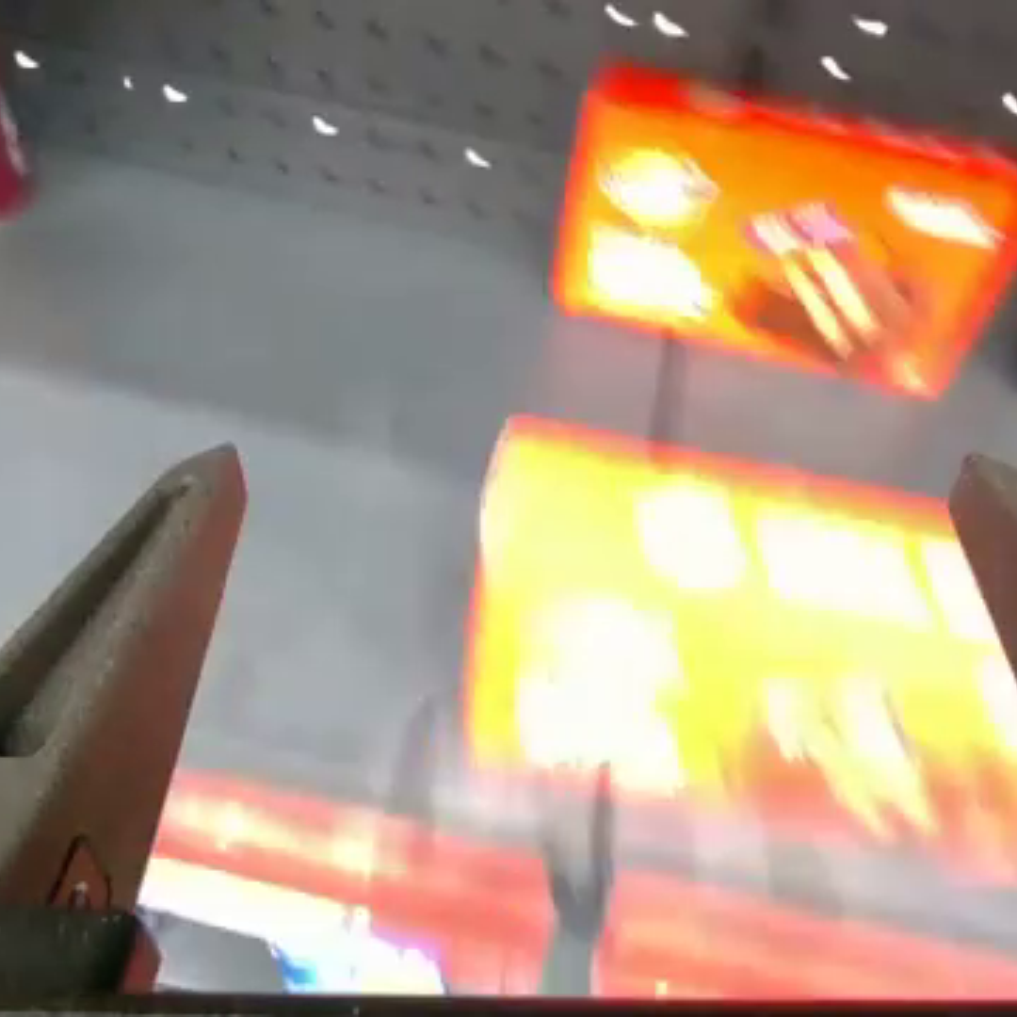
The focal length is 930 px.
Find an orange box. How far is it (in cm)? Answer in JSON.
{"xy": [809, 238], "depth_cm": 41.9}
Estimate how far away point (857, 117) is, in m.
0.422
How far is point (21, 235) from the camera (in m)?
0.431
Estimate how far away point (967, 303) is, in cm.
42.7
